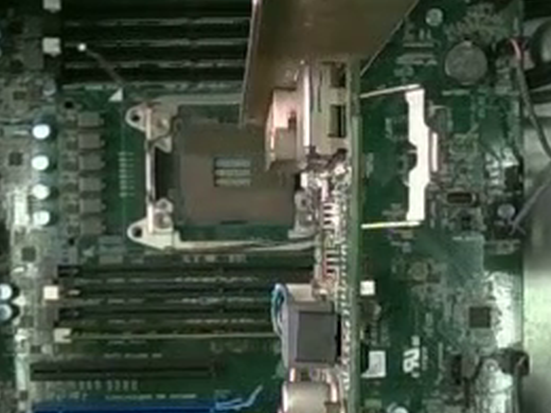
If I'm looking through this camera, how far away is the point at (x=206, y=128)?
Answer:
41.5cm
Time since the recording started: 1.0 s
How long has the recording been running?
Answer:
It has been running for 1.0 s.
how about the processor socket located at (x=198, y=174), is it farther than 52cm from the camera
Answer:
No
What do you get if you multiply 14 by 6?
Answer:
Multiplying 14 by 6 gives 84.
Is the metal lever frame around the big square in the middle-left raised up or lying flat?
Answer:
Lying flat
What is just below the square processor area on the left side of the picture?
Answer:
A row of long, dark memory slots
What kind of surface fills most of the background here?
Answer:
A green circuit board
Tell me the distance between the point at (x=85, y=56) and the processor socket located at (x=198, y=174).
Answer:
7.8cm
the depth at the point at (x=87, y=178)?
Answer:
40.7cm
